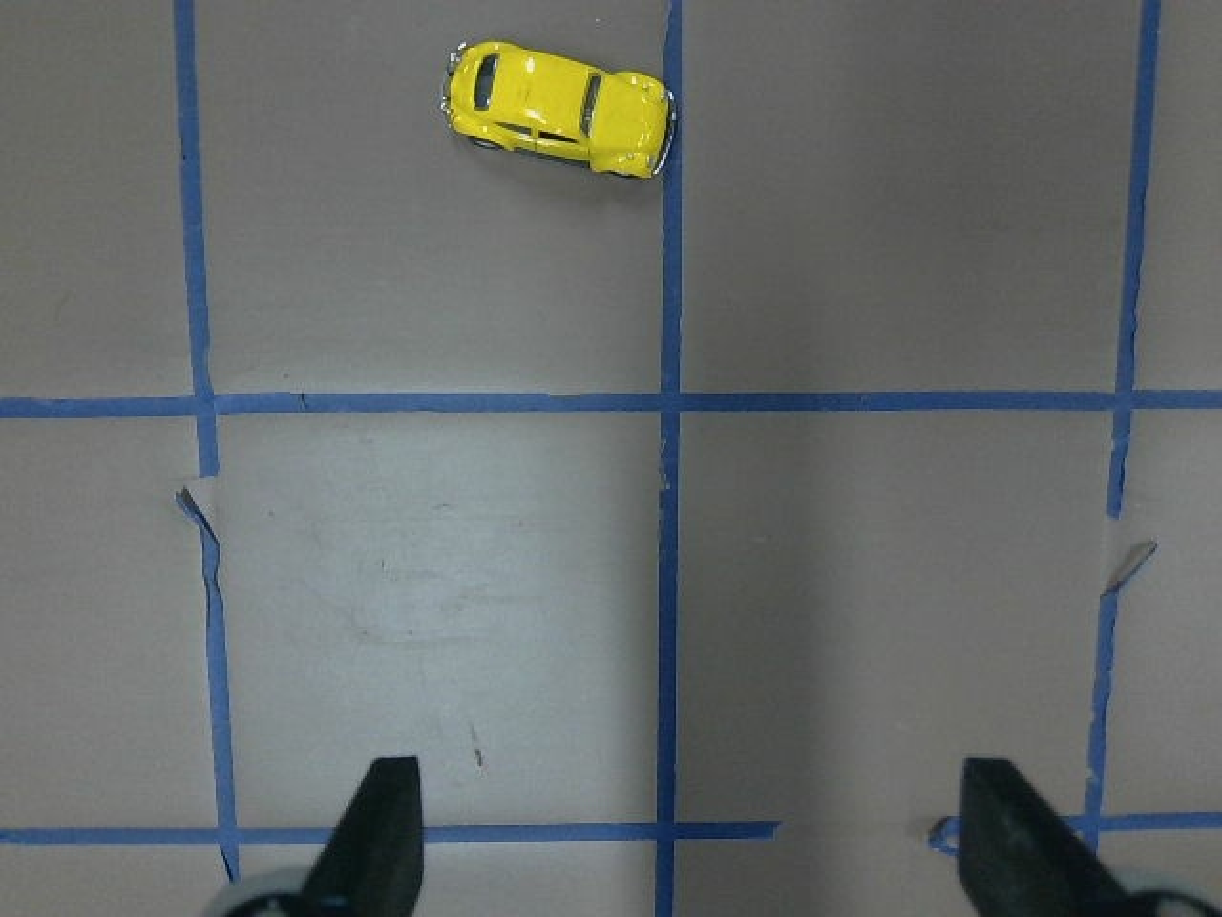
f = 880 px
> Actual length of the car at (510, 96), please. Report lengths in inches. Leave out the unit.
4.5
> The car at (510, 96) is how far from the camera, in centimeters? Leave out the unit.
41.8
